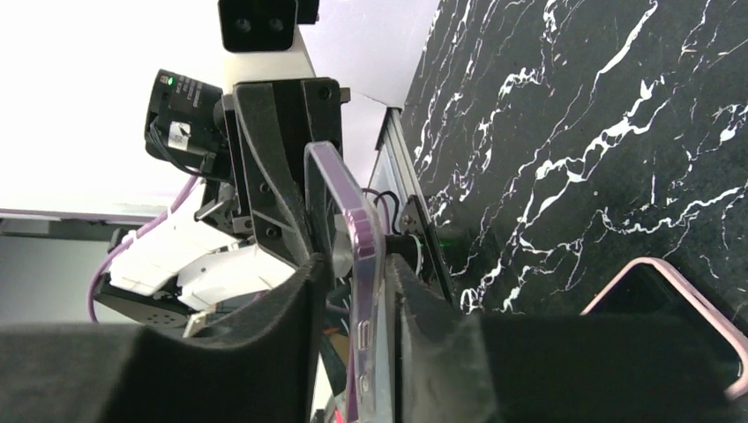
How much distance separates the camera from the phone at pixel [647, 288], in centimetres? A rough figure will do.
21
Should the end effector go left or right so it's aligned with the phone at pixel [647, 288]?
right
